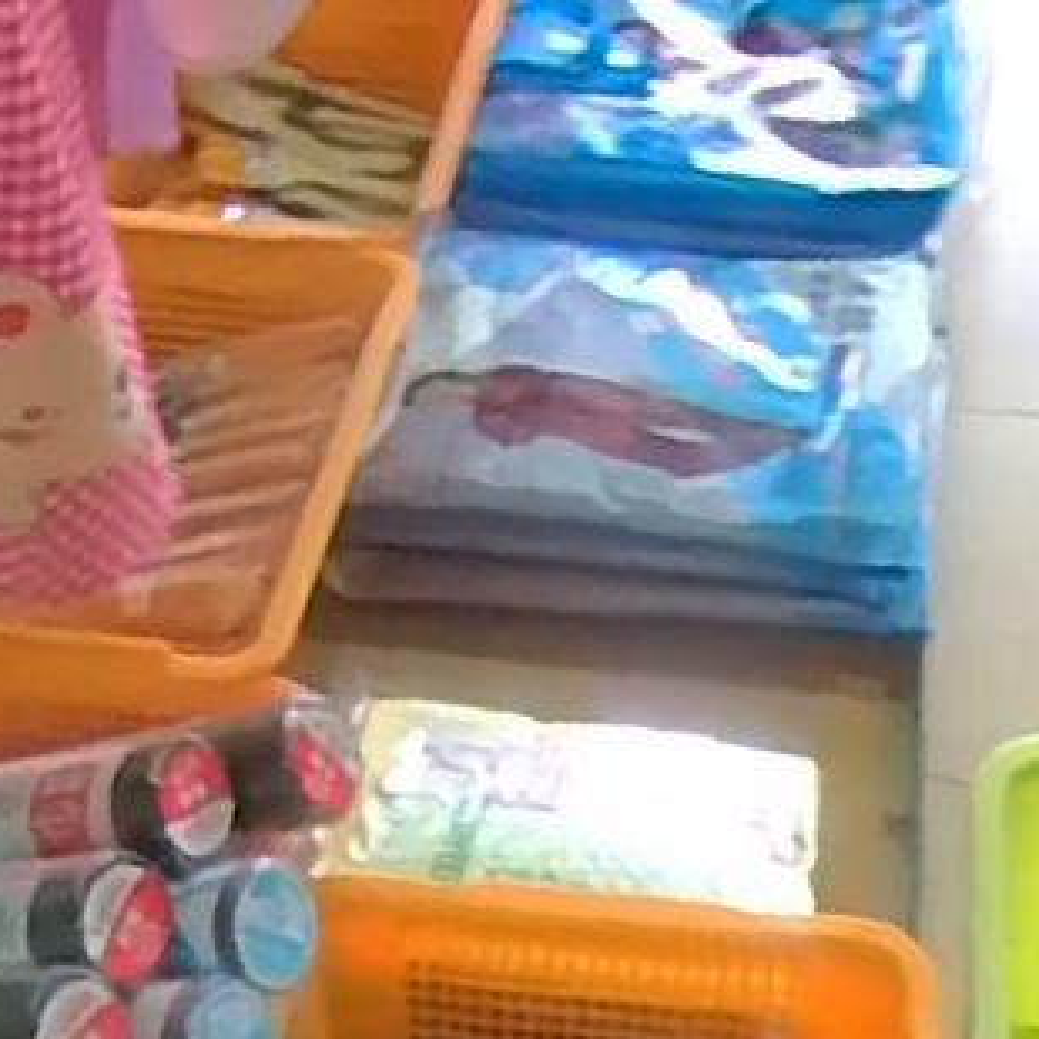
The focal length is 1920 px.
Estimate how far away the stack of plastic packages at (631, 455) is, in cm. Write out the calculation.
Opposite edges: (378, 424), (933, 459)
Real span ~ 33.1 cm
Span in the image = sqrt((933 - 378)**2 + (459 - 424)**2) = 556 px
Distance from the camera = focal length * real span / span in the image = 1920 * 33.1 / 556 = 114.3 cm
